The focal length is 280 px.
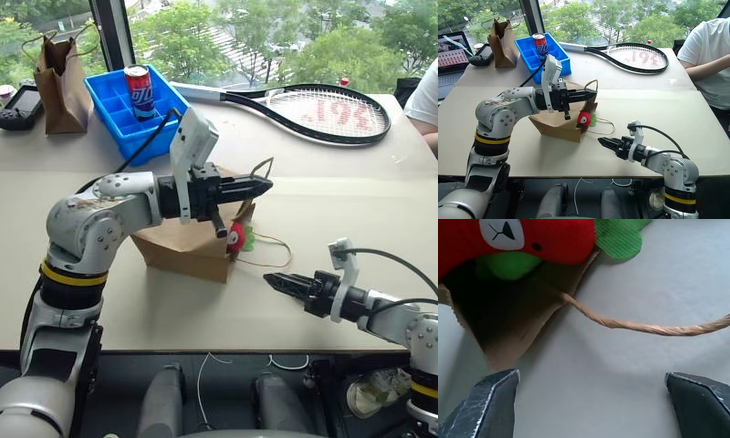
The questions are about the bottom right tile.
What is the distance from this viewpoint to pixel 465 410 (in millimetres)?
66

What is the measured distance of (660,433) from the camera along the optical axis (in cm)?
10.1

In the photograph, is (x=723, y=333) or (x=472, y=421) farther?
(x=723, y=333)

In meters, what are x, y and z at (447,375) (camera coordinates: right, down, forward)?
(-0.125, 0.043, 0.247)

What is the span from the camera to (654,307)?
0.402 feet

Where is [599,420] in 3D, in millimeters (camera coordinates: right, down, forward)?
(7, 40, 119)

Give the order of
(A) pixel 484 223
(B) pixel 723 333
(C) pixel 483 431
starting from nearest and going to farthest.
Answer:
1. (C) pixel 483 431
2. (B) pixel 723 333
3. (A) pixel 484 223

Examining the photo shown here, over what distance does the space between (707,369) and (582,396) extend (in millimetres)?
56

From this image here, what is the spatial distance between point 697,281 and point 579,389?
69 millimetres

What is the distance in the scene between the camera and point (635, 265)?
0.138 m

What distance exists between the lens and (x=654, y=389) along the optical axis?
109 millimetres

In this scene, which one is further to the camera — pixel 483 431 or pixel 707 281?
pixel 707 281

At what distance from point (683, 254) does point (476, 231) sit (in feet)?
0.326

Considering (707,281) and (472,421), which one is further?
(707,281)

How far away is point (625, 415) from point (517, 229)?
0.327ft

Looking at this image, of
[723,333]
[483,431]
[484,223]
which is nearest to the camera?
[483,431]

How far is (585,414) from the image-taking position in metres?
0.124

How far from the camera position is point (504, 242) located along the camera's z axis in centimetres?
14.2

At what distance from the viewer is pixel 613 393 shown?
4.72 inches

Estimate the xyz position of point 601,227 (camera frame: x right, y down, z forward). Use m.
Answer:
(0.009, -0.052, 0.149)

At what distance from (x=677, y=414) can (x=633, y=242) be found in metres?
0.085

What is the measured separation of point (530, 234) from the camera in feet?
0.450

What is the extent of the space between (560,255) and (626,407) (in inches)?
3.20
